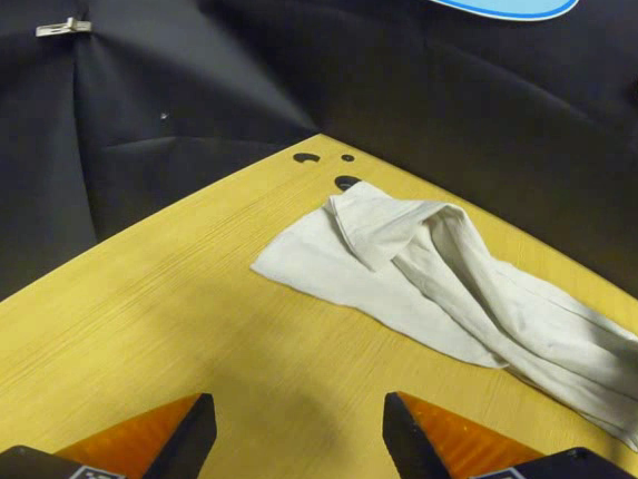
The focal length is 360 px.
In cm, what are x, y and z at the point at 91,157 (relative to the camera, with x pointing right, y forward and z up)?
(-43.7, 57.1, 18.1)

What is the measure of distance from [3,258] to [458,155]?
0.875 meters

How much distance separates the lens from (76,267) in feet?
1.086

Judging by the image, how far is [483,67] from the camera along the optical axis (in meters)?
0.393

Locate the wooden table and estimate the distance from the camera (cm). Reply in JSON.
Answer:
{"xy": [169, 323], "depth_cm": 31.2}

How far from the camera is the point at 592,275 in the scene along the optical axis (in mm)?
534

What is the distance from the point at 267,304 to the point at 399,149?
16.54 inches

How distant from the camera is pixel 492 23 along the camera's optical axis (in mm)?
332

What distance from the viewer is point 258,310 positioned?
35.1 cm

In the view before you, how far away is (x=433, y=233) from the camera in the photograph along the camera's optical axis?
1.333 ft

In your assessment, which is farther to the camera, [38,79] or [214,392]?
[38,79]

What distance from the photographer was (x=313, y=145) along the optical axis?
66.6cm

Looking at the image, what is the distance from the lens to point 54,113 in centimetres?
45.7

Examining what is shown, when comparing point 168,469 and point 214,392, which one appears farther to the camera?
point 214,392

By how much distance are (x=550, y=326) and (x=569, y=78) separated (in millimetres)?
379

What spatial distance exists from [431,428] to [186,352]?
0.801 ft

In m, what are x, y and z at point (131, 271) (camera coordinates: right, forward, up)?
(-0.203, 0.349, -0.040)

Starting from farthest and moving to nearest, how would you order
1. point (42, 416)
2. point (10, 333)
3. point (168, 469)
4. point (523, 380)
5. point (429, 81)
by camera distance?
point (429, 81) > point (523, 380) > point (10, 333) > point (42, 416) > point (168, 469)
